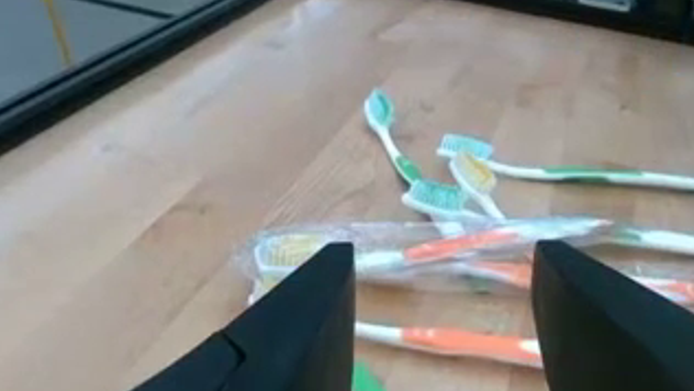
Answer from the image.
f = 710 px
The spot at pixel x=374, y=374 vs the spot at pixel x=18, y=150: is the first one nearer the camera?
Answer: Yes.
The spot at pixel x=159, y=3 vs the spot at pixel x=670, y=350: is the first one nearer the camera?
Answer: No.
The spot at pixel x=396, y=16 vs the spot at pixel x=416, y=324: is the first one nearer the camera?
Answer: No.
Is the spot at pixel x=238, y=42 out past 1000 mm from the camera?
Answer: No.
